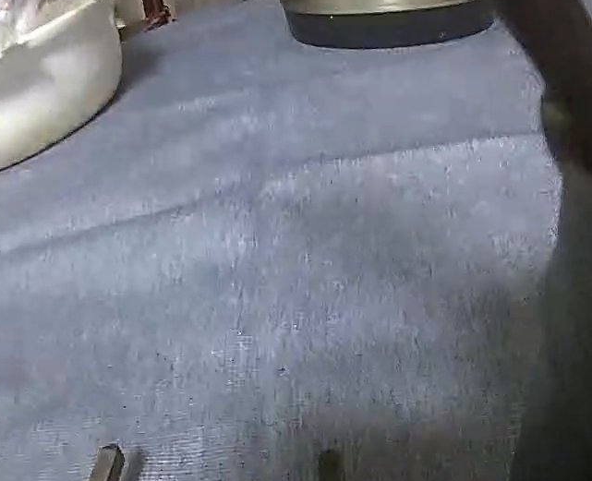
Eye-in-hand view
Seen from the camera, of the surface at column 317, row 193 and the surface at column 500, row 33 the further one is the surface at column 500, row 33.
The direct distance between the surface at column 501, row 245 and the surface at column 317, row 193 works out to 7.9 centimetres.
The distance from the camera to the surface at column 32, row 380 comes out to 18.8 centimetres.
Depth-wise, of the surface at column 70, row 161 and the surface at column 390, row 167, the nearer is the surface at column 390, row 167.
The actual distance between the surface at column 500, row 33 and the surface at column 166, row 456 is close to 35.6 centimetres.
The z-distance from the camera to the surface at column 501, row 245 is 19.0 centimetres.
